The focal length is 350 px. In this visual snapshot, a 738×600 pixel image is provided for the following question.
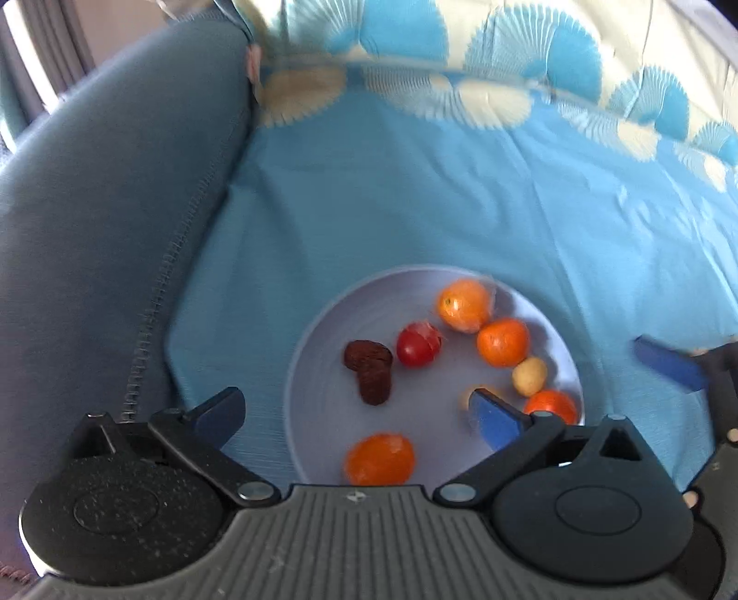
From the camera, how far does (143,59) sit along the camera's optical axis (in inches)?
8.99

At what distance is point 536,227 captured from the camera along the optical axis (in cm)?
30.4

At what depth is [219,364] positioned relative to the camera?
0.223 m

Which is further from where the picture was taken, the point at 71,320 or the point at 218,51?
the point at 218,51

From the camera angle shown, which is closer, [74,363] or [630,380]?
[74,363]

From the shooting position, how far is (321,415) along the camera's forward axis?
0.650 ft

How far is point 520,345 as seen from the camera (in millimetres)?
210

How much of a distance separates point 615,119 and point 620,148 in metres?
0.104

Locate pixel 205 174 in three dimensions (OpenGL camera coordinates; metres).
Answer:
(-0.148, 0.128, -0.290)

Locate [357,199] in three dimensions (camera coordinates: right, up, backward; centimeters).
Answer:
(-0.2, 10.3, -31.6)

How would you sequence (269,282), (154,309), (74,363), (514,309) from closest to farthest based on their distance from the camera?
(74,363) < (154,309) < (514,309) < (269,282)

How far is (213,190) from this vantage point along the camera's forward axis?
304 millimetres

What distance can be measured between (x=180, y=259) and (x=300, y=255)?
0.332 feet

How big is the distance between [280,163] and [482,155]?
0.764 ft

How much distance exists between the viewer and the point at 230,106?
336 mm

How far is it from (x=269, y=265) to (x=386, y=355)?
4.97 inches

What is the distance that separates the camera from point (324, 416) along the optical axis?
7.84 inches
